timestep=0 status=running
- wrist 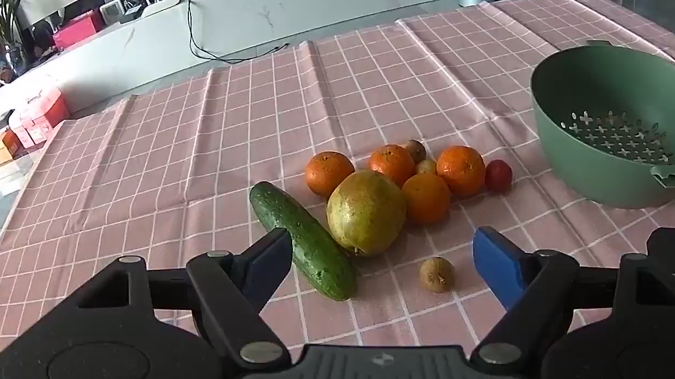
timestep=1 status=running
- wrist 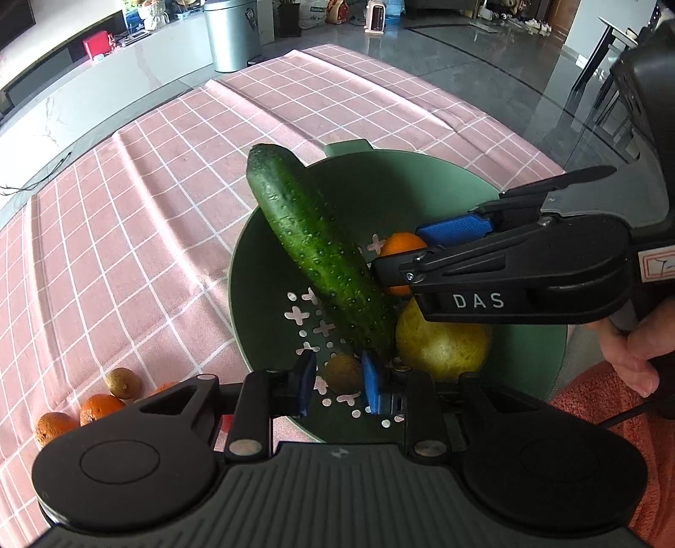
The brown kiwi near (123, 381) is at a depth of 7.0 inches.
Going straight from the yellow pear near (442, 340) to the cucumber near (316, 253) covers 3.3 inches.
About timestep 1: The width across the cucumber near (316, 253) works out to 1.3 inches.
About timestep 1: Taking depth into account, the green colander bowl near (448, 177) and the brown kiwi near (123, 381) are 11.0 inches apart.
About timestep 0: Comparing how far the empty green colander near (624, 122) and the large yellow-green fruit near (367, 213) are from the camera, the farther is the empty green colander.
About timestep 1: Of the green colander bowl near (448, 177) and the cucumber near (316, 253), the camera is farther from the green colander bowl.
